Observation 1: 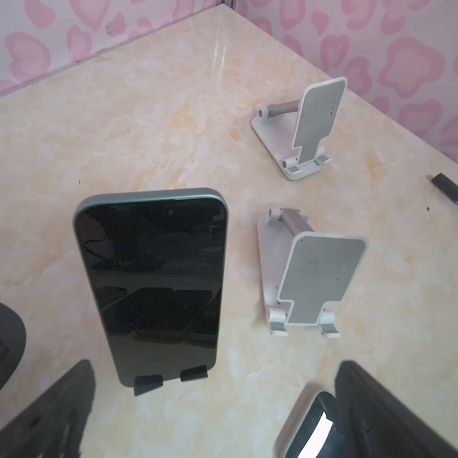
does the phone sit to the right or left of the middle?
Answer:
left
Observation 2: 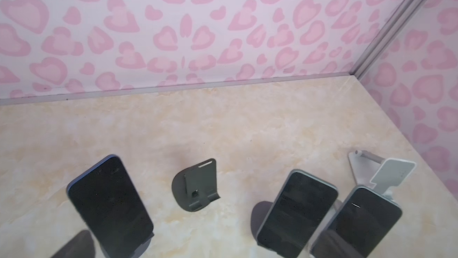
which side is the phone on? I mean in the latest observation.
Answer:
right
